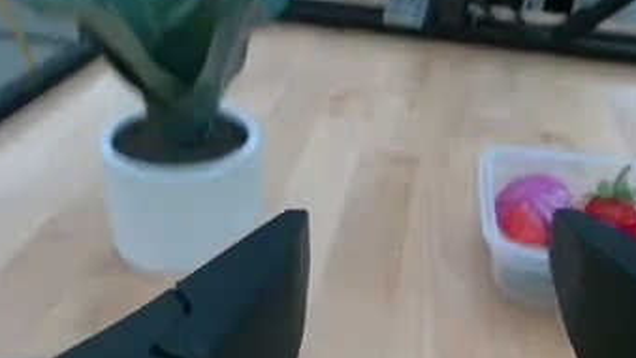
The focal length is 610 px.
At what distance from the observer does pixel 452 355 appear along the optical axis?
0.332 meters

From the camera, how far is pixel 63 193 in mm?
451

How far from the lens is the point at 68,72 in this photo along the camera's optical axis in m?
0.614

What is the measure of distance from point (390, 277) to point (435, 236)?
5.5 centimetres

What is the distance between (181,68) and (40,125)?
0.864 ft

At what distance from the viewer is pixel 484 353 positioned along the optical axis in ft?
1.092

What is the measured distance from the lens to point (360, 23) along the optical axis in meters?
0.749

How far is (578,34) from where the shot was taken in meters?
0.716

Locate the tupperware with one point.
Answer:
(629,223)

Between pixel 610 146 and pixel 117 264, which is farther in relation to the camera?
pixel 610 146

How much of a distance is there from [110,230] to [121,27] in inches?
6.75

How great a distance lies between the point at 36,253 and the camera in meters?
0.399

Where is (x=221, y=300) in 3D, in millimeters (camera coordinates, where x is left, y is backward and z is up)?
(11, -73, -14)

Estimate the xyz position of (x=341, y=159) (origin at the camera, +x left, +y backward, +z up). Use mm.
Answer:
(-20, -500, 17)

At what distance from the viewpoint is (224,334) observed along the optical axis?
0.066 metres

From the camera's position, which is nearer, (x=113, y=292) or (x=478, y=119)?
(x=113, y=292)

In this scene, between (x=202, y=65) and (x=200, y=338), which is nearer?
(x=200, y=338)

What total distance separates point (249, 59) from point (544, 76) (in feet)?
1.086
